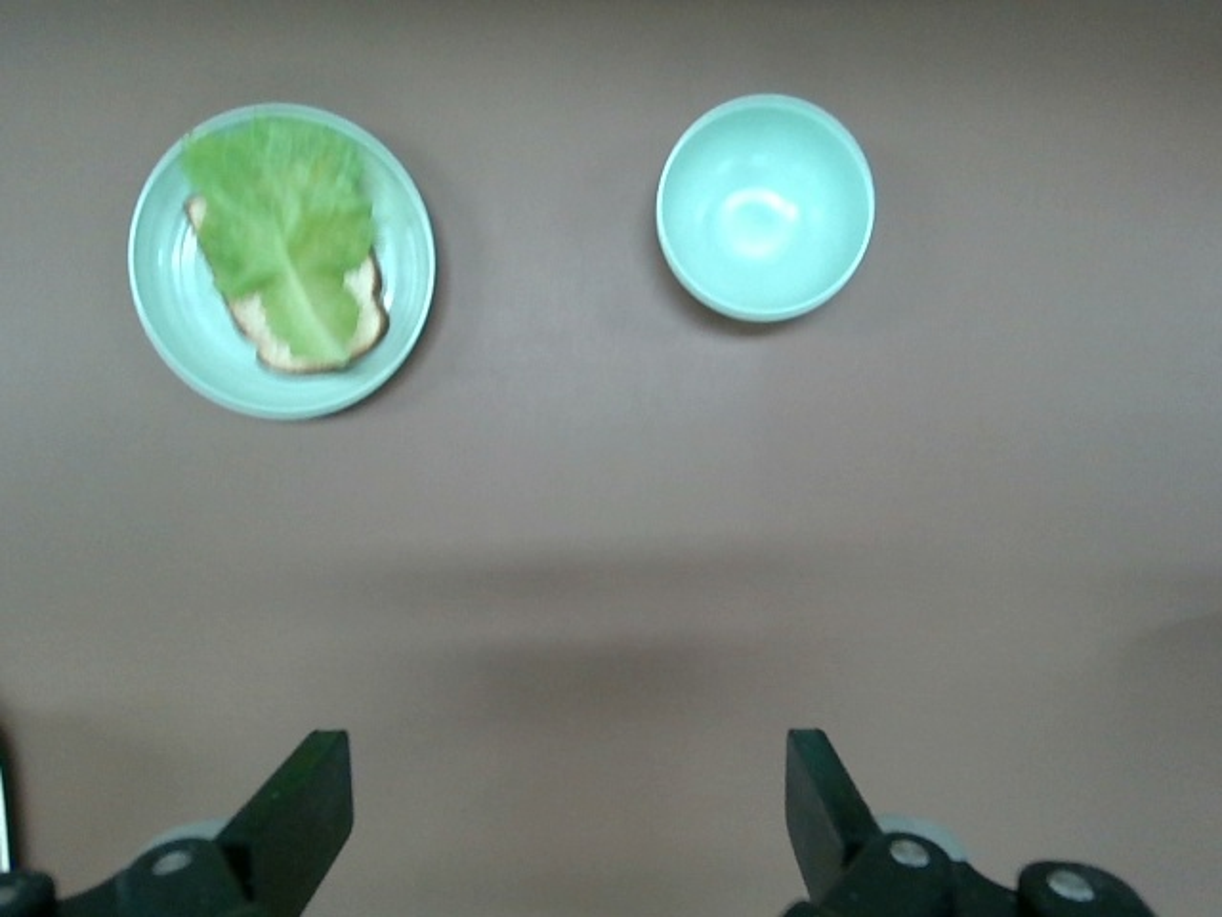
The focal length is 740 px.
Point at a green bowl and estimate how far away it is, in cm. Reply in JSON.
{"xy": [766, 190], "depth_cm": 49.7}
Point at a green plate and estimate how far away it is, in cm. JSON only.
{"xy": [193, 333], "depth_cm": 49.7}
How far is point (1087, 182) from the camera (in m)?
0.513
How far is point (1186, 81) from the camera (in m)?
0.510
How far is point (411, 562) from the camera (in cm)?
52.4
